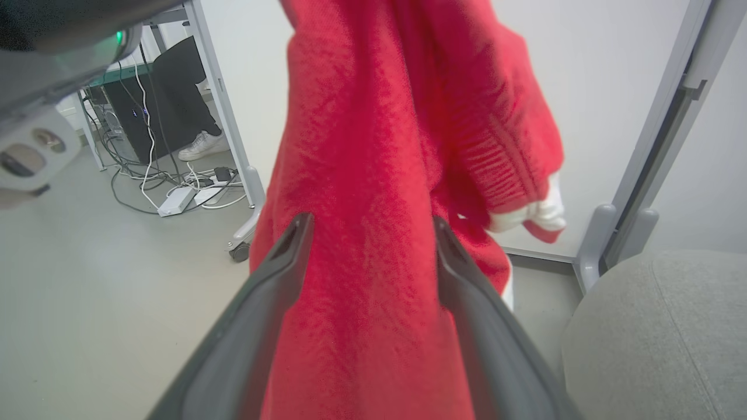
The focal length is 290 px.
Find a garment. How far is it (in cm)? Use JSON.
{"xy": [177, 65], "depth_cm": 143.8}
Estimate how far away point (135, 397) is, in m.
0.565
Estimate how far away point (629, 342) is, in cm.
30.5
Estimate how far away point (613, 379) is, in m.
0.309
